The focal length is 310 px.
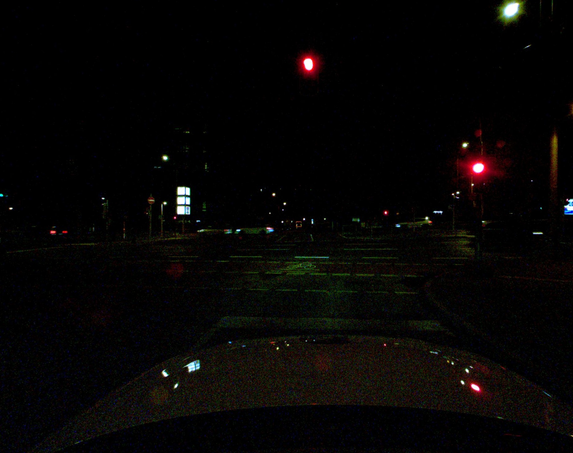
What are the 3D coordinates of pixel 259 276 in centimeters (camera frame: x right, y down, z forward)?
(-75, 142, 903)

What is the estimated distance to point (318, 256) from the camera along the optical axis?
45.2ft

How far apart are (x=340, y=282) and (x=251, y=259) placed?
586 centimetres

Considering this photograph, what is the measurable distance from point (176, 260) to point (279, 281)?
669 cm

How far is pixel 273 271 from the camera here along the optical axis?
962 cm

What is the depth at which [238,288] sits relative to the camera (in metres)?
7.19

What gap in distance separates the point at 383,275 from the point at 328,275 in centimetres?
160

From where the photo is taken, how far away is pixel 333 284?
7.61m

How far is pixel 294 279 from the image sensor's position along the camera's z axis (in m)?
8.40

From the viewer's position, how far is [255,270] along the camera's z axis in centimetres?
998

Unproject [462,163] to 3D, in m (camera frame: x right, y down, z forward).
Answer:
(28.04, -9.85, 45.72)

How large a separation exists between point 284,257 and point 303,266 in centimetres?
297

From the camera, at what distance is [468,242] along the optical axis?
705 inches

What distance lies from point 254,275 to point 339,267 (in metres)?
2.93

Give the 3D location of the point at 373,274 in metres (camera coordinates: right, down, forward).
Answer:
(2.60, 1.40, 8.89)

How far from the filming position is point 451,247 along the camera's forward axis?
1607 cm

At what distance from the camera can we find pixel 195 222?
57076 mm

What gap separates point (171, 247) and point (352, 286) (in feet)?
56.6
